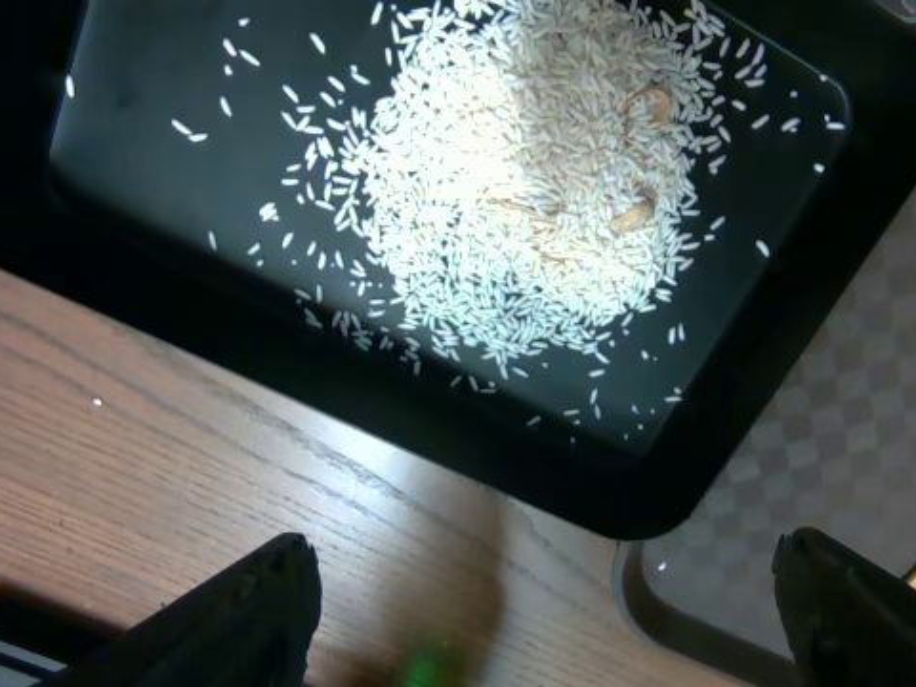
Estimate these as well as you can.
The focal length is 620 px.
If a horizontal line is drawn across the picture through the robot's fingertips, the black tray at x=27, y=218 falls above it.
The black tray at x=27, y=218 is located 9.0 inches from the end effector's fingertips.
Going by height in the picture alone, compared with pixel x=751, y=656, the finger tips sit higher.
